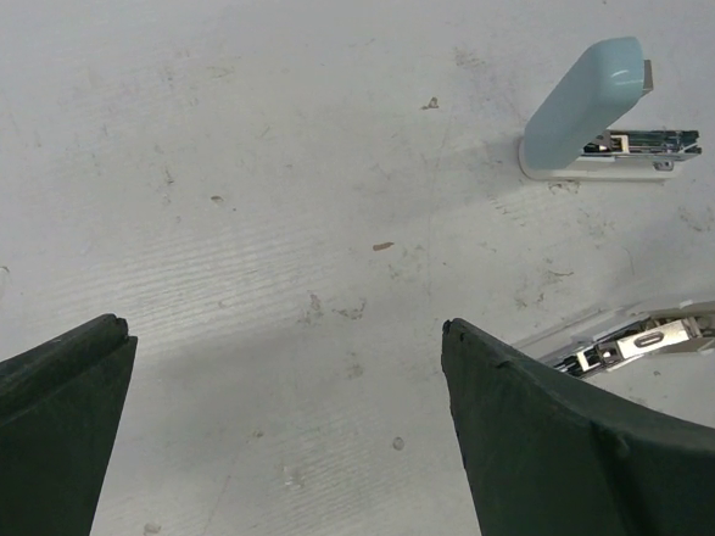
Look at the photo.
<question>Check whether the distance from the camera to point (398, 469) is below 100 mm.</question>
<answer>no</answer>
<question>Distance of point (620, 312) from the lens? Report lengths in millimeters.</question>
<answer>337 mm</answer>
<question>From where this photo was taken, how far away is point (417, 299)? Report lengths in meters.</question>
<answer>0.31 m</answer>
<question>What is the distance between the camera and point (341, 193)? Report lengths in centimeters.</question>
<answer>30 cm</answer>
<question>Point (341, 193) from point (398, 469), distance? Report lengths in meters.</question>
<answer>0.16 m</answer>
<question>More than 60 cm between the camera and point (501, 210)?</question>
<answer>no</answer>
